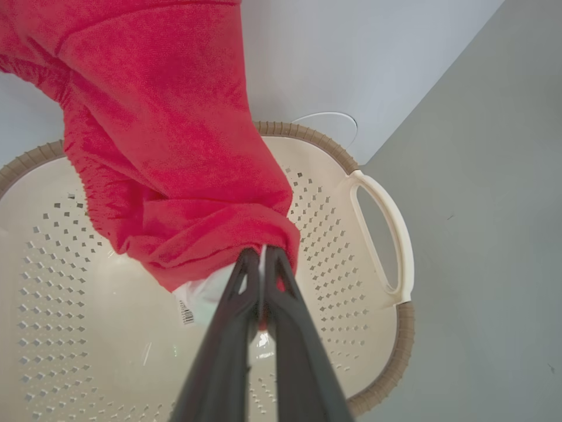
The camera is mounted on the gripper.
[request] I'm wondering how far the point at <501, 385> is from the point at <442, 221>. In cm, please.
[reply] 23.7 centimeters
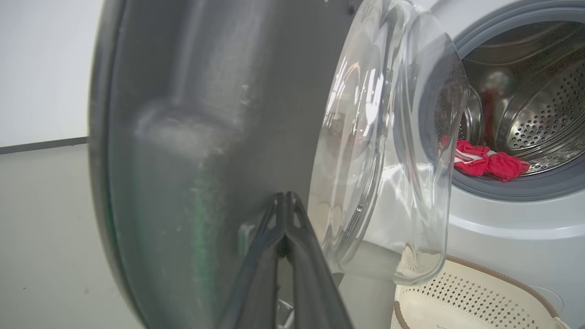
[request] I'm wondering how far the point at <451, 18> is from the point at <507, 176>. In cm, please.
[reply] 32.4 centimeters
